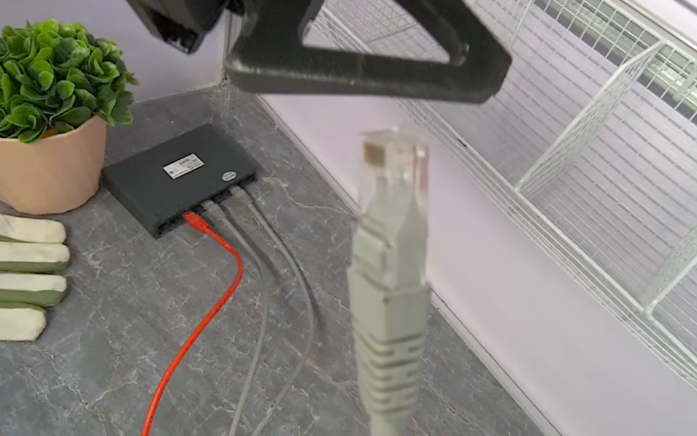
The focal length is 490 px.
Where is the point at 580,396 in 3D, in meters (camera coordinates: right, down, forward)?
(0.272, 0.194, 0.556)

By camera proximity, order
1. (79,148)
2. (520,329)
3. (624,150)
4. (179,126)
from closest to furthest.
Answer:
(624,150) < (79,148) < (520,329) < (179,126)

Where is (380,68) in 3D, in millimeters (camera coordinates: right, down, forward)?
(10, -40, 140)

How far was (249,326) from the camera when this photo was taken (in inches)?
22.11

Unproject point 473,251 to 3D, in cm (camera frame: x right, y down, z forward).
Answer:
(15.9, 3.9, 60.9)

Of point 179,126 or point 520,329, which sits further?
point 179,126

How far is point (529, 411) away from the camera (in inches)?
23.00

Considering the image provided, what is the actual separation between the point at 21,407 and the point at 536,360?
535 millimetres

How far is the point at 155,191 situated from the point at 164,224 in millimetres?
42

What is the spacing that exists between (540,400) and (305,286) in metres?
0.32

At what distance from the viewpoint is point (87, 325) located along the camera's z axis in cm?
51.7

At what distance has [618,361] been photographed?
50.9cm

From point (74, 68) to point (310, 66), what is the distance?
44.2cm

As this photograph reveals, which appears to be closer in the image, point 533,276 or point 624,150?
point 624,150

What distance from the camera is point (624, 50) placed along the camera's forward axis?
15.24 inches

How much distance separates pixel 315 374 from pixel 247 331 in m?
0.09

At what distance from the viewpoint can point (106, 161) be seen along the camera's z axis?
653 mm

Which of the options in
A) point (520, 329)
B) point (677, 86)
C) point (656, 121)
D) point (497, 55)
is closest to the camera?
point (497, 55)

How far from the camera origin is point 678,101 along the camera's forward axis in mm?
377

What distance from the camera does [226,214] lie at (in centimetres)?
65.0

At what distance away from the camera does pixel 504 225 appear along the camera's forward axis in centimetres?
56.4

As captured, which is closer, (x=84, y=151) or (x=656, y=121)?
(x=656, y=121)

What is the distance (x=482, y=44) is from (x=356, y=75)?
3.8cm
